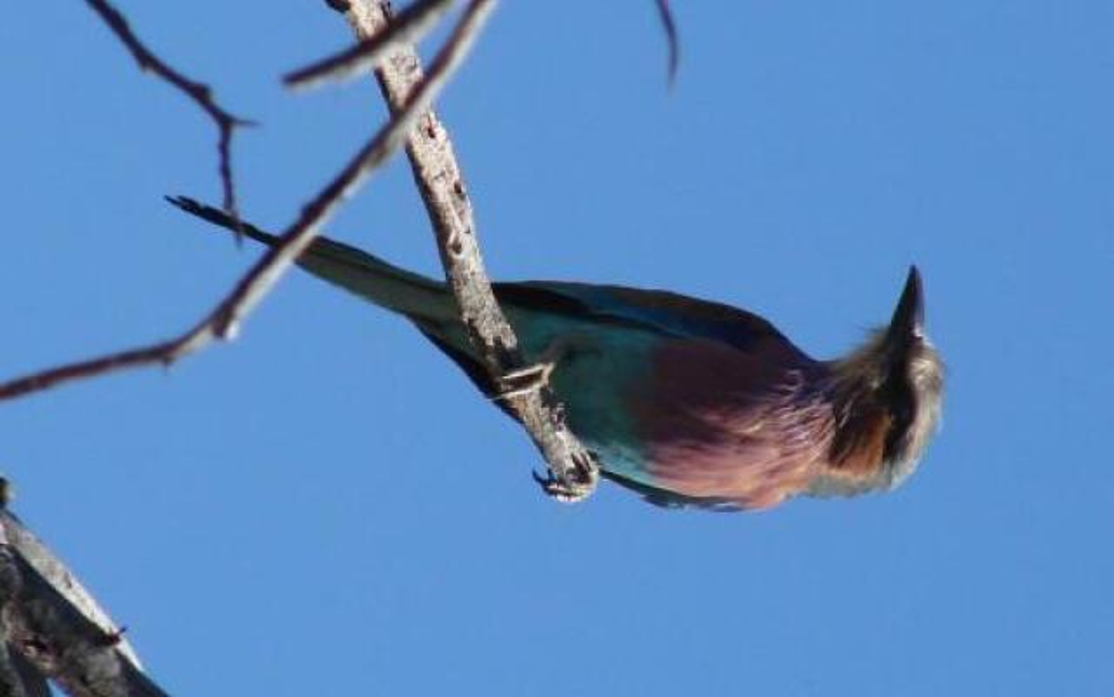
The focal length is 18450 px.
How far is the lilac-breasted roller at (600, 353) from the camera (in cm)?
682.3
